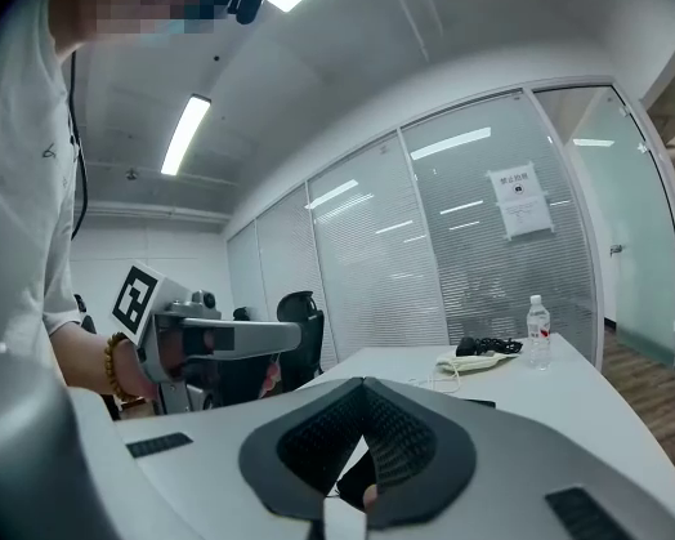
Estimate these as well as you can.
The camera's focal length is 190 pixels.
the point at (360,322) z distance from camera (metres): 1.67
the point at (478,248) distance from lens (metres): 1.09
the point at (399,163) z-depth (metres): 1.43
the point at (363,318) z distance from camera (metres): 1.65
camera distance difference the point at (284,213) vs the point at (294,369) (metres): 1.31
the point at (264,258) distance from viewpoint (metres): 2.58
